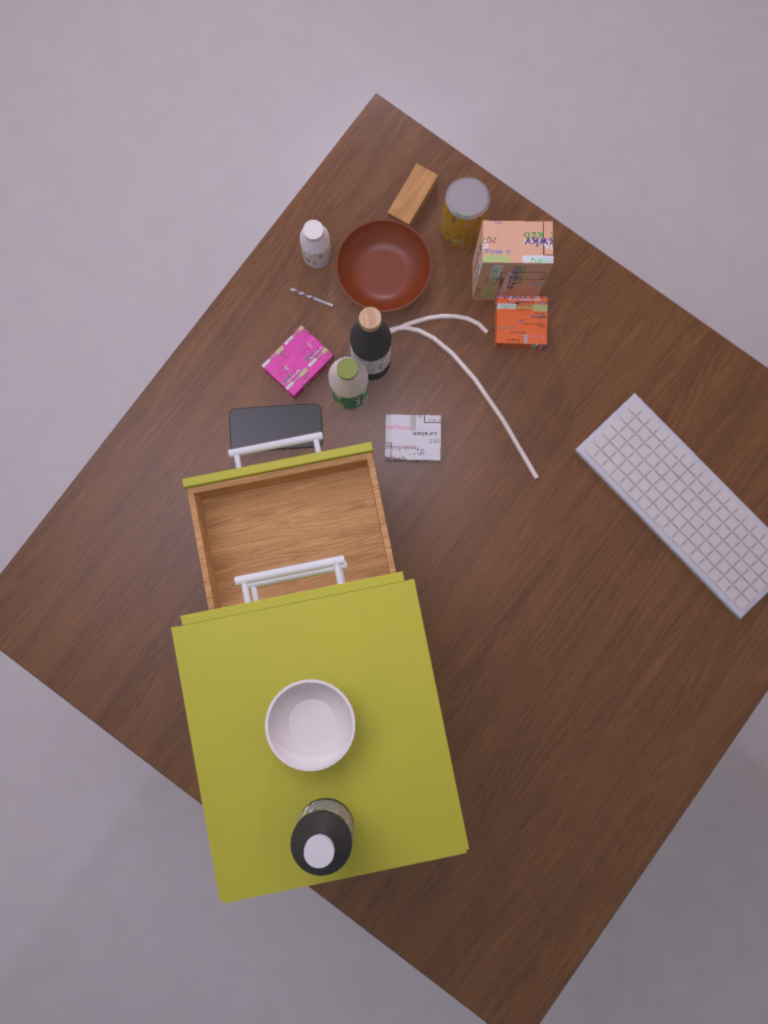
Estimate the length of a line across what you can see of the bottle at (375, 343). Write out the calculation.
Real size ≈ 5.7 cm
Endpoints: (350, 343), (390, 343)
Size in the image = 390 - 350 = 40 px
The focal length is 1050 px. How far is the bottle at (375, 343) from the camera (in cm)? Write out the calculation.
Distance from the camera = focal length · real size / size in the image = 1050 · 5.7 / 40 = 149.6 cm
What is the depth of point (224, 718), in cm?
120.2
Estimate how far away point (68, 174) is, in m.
2.380
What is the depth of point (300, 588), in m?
1.506
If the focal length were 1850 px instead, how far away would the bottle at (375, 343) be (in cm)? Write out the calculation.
Distance from the camera = focal length · real size / size in the image = 1850 · 5.7 / 40 = 263.6 cm
